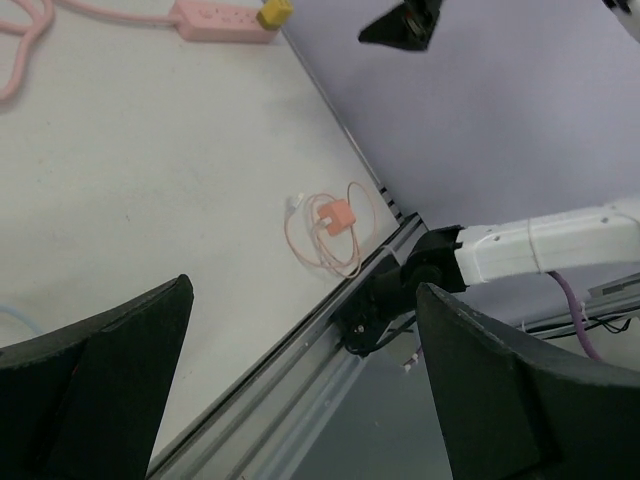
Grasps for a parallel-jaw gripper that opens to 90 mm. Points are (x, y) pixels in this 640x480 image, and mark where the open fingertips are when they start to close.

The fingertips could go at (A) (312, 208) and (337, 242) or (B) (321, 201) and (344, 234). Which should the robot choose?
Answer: B

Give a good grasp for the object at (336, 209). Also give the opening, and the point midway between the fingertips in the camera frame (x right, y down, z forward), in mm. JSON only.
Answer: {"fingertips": [[325, 201], [345, 235]], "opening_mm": 58, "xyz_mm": [24, -36, 576]}

